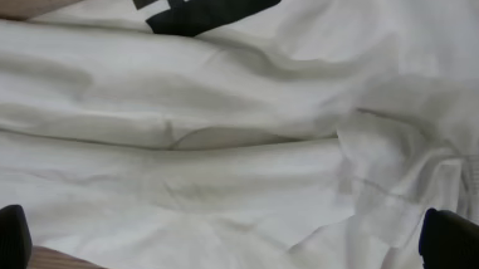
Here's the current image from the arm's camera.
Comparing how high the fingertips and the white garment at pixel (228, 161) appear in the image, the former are lower.
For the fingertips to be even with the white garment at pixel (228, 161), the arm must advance 5 in.
